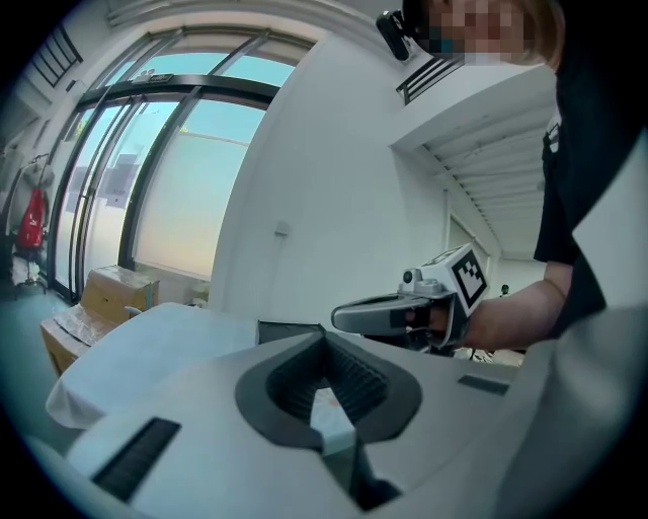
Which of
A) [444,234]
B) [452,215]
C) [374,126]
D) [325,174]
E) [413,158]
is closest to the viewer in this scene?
[325,174]

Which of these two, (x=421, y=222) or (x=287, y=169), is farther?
(x=421, y=222)

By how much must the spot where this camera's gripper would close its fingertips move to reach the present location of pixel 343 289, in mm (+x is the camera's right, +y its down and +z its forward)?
(137, 173, 1027)

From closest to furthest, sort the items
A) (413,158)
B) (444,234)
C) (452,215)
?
(413,158)
(444,234)
(452,215)

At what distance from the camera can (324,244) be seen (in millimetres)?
1071

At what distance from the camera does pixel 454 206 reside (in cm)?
190.0

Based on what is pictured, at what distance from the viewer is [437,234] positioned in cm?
160.4

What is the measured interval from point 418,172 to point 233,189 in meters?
1.845

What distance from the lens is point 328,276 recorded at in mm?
1091

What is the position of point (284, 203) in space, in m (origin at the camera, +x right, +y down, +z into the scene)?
(-0.268, -0.373, 0.961)

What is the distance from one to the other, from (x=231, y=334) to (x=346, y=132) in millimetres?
1610

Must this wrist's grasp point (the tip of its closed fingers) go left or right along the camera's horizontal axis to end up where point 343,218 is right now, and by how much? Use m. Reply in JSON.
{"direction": "right", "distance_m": 0.136}

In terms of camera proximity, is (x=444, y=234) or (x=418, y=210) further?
(x=444, y=234)

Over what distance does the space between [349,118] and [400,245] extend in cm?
129.5

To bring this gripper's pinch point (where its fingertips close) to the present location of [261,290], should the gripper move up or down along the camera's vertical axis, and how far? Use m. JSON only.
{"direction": "down", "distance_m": 0.145}

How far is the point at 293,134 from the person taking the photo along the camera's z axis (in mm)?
948

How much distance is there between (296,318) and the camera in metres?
1.013

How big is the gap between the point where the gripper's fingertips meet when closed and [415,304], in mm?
96

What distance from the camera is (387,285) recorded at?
129.8cm

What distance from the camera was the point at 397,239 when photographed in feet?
4.347

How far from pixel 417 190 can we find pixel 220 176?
1936mm

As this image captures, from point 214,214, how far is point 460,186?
3111 mm

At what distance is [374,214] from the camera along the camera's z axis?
1.218 metres

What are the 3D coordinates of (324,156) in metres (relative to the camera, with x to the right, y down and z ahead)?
(-0.001, -0.789, 1.043)

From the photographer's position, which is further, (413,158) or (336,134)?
(413,158)

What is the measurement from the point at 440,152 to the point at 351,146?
48.29 inches

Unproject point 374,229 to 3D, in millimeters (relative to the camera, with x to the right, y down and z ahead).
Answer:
(411, -248, 1222)
